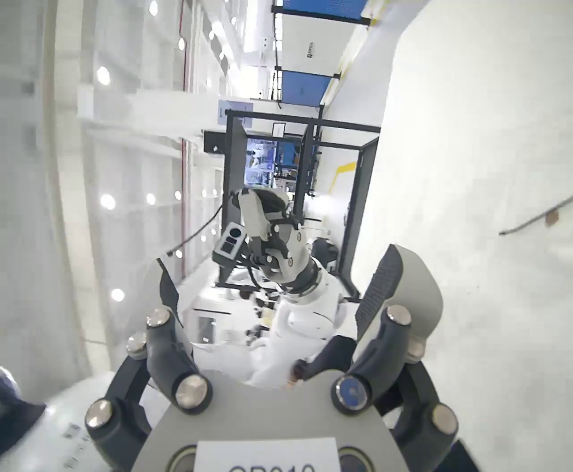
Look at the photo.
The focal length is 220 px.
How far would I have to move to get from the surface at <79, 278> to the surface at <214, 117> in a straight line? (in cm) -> 274.5 centimetres
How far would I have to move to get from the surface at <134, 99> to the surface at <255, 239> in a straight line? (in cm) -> 372.8 centimetres
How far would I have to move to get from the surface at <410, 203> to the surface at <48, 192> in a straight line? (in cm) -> 328.0 centimetres
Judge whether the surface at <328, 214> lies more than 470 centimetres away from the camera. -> No
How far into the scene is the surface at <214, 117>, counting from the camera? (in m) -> 3.103 metres
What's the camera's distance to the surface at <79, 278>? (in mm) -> 2503 millimetres
